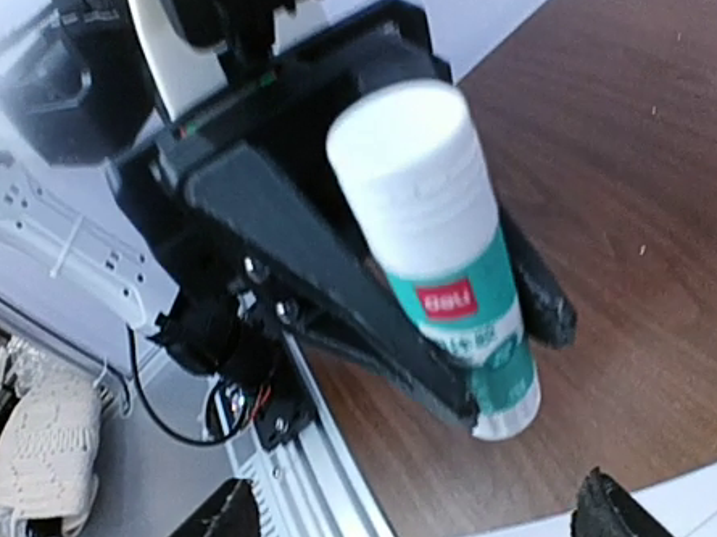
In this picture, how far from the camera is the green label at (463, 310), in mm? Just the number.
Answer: 99
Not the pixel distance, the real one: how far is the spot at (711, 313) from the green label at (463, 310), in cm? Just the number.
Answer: 32
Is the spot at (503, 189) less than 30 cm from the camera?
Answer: no
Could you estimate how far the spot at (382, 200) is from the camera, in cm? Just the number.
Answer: 8
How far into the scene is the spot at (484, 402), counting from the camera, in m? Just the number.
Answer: 0.12
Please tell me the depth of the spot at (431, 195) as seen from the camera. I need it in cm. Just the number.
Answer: 8
